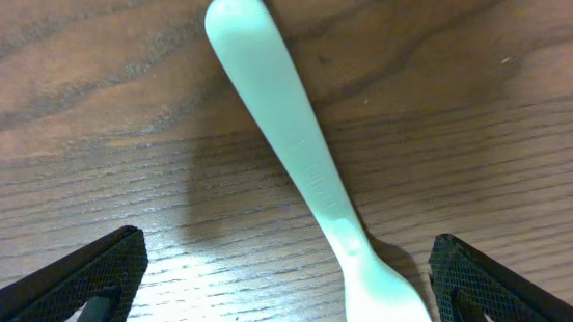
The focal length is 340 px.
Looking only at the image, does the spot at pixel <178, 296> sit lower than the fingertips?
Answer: yes
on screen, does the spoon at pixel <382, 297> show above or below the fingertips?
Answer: below
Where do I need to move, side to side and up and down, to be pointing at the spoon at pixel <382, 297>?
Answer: 3.4 cm right and 2.9 cm down
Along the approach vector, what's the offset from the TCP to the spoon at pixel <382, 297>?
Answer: 1.1 cm
